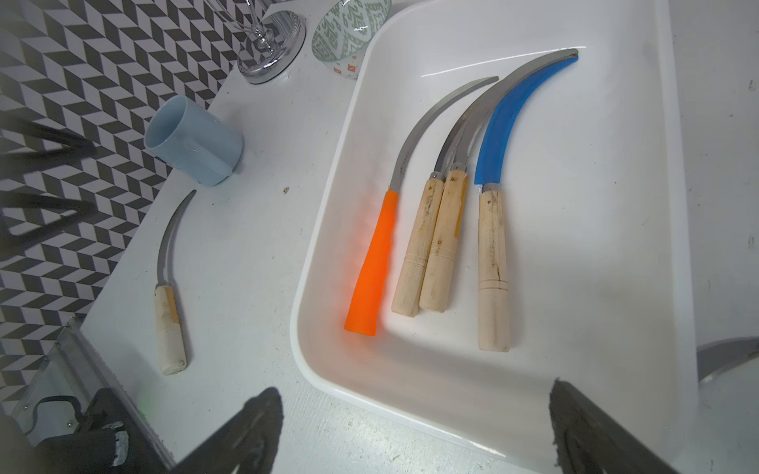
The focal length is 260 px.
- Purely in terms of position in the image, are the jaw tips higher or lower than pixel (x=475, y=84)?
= lower
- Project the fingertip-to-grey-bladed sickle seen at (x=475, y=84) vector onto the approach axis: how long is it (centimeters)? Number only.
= 28.6
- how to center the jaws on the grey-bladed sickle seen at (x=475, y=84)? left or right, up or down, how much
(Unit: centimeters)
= right by 8.8, up by 10.7
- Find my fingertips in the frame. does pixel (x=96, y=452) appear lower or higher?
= lower
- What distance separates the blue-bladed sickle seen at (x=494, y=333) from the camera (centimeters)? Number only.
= 19.6
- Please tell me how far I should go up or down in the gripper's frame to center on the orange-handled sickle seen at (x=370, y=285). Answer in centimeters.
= down by 6.0
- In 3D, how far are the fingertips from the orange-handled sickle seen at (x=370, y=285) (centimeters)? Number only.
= 16.7
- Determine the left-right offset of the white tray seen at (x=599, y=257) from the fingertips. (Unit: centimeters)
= right by 15.7
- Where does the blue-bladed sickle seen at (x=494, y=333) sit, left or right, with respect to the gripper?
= right
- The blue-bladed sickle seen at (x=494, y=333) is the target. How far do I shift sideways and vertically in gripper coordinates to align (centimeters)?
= right by 7.1, down by 5.4
